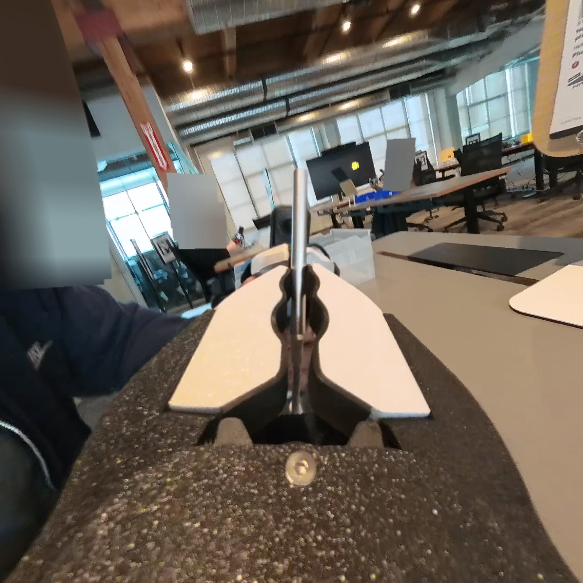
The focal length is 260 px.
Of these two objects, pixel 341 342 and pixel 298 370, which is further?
pixel 298 370

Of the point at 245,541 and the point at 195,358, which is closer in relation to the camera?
the point at 245,541

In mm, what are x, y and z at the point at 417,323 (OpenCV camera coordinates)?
(166, 41, 343)

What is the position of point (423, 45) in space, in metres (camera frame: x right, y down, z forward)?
(2.371, -4.384, 4.502)

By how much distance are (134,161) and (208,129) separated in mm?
1437

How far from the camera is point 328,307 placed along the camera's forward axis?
9.7 centimetres

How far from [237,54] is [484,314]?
5067 mm

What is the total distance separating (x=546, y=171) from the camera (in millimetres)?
3285

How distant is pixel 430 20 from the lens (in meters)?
4.28

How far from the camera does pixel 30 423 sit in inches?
10.69

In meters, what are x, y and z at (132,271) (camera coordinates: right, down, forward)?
(-2.521, -0.322, 4.274)

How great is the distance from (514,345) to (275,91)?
5405 mm

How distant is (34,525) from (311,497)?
0.35m

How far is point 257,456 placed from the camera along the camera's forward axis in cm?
5.3

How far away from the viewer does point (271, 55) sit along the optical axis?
417.1 centimetres

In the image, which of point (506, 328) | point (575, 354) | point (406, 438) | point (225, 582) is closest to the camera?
point (225, 582)

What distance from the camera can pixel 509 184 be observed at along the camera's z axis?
176.92 inches

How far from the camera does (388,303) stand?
42.0 cm

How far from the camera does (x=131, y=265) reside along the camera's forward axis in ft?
14.59

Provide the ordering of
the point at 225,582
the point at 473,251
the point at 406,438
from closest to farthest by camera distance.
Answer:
the point at 225,582 < the point at 406,438 < the point at 473,251

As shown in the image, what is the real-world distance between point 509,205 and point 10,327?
16.615 ft

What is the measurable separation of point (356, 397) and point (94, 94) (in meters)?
5.09

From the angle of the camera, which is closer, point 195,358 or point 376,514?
point 376,514
